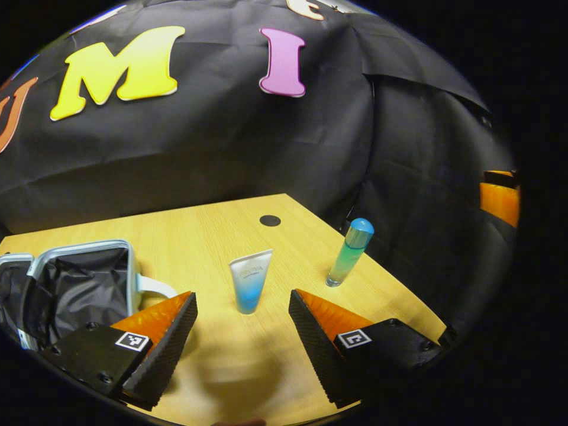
**Question:** Check whether the distance from the camera to the point at <359, 235> is below 38 centimeters.
**Answer:** yes

**Question:** Who's closer to the camera, the point at <141, 328> or the point at <130, 91>?
**Answer:** point at <141, 328>

**Question:** From this vantage point, how far off is the point at <341, 110>? In centimetres, please. A rough figure will do. Number only.
**Answer:** 54

**Question:** In terms of distance from the camera, does the point at <172, 178> exceed the point at <301, 187>?
**Answer:** no

**Question:** Estimate the distance from the camera to the point at <235, 157>. In centimetres, please. A rough figure will do. Number only.
**Answer:** 47

**Question:** The point at <235, 157> to the point at <359, 235>, how far? In centimetres, please. A rough figure will do. Number only.
**Answer:** 38

